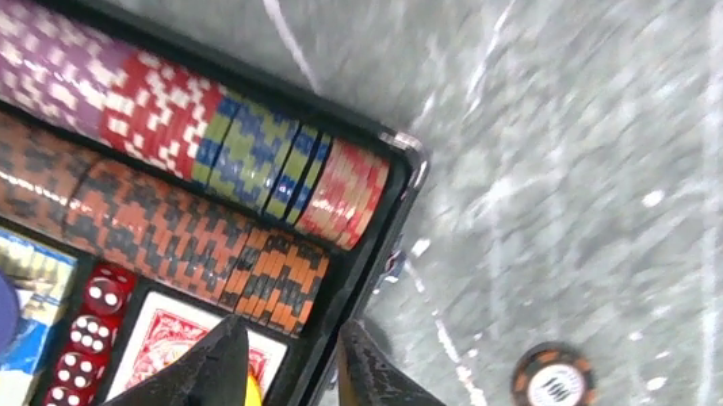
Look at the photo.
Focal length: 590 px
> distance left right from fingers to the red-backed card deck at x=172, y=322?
Roughly 5.7 centimetres left.
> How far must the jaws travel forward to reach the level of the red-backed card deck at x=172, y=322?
5.8 centimetres in the pointing direction.
